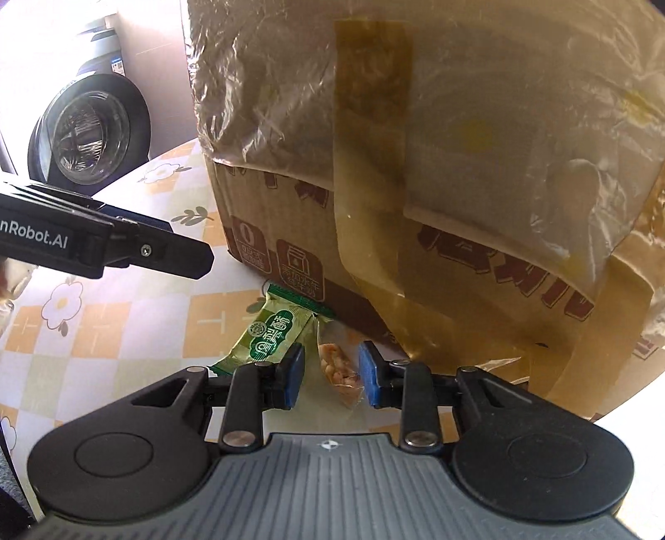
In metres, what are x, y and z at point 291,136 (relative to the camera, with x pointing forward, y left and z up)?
(0.121, 0.016, 0.057)

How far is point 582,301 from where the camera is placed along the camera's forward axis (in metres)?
0.086

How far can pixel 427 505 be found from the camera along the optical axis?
0.125 ft

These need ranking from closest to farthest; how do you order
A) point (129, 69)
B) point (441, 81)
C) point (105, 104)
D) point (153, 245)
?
1. point (441, 81)
2. point (153, 245)
3. point (105, 104)
4. point (129, 69)

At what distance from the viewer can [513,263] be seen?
0.322 feet

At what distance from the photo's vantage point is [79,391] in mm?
154

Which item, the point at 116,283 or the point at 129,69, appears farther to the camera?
the point at 129,69

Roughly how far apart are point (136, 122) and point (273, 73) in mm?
1090

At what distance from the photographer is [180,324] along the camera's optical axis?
199mm

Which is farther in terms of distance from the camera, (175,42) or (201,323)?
(175,42)

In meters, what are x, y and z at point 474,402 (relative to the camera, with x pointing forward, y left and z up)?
(0.067, -0.037, -0.033)

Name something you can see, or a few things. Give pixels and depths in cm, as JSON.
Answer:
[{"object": "washing machine", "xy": [92, 133], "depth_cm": 85.0}, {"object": "green snack packet", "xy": [270, 332], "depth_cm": 17.5}]

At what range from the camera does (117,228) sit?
0.086m

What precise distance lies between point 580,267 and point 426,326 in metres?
0.081

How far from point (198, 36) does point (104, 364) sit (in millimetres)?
216

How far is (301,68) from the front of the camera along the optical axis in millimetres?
97

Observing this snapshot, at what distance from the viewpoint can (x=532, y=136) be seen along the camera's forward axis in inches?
2.66

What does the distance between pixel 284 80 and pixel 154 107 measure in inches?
47.31
